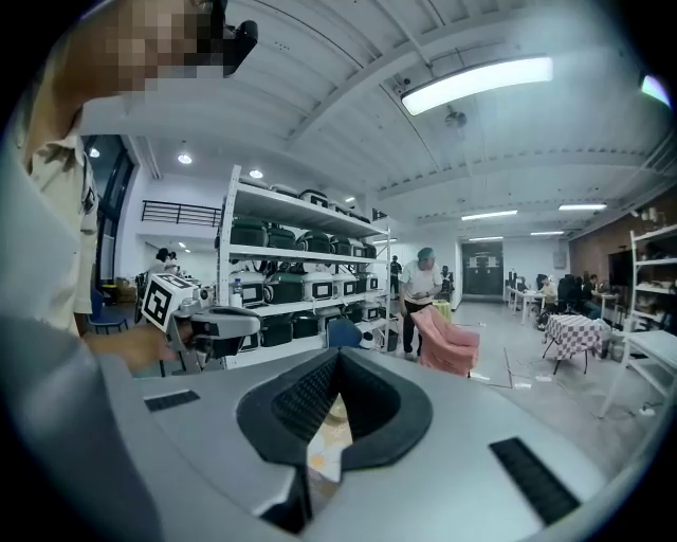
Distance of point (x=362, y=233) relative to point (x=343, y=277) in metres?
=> It comes to 0.90 metres.
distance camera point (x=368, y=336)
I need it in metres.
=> Somewhere near 2.19 metres.
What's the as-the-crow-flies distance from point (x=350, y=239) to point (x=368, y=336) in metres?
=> 1.38 metres or so.
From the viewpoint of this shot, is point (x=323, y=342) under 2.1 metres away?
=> yes
